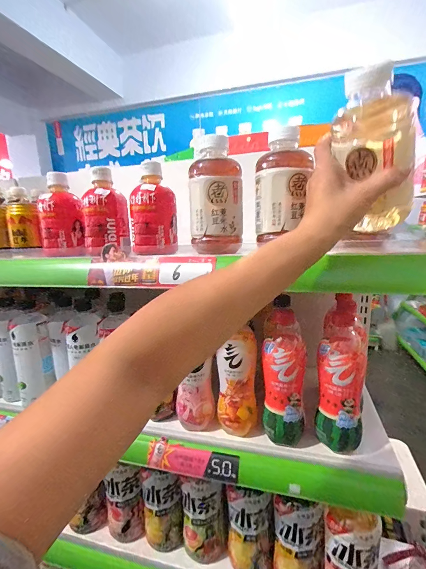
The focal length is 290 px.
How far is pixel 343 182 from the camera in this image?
0.291m

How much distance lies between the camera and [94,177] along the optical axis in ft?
1.461

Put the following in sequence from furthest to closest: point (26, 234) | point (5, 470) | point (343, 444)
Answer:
1. point (26, 234)
2. point (343, 444)
3. point (5, 470)

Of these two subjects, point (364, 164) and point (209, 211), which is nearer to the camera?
point (364, 164)

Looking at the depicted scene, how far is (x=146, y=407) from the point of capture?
0.234m

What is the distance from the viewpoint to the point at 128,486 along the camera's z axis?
0.599 m

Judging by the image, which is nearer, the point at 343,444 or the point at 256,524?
the point at 343,444

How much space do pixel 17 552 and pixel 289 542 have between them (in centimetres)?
50.2

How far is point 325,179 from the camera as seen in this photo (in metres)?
0.295

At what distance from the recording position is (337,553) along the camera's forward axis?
45.7 centimetres

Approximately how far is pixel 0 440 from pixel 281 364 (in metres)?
0.329

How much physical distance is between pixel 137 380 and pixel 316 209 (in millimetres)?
231

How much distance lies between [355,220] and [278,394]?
0.272 metres

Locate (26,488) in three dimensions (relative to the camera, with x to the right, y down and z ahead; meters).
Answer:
(-0.110, 0.120, 0.168)

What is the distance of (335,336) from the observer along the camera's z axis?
0.414 meters

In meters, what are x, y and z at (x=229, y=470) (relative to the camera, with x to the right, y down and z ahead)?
(0.025, 0.284, 0.435)

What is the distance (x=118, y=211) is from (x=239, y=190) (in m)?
0.195

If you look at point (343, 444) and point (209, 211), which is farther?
point (343, 444)

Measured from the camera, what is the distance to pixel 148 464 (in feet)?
1.544

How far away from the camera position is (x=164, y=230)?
0.422 m

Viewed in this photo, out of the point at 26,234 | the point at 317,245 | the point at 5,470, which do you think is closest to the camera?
the point at 5,470

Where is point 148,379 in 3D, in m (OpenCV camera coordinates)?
(-0.052, 0.077, 0.231)

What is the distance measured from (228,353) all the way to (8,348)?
1.555 feet
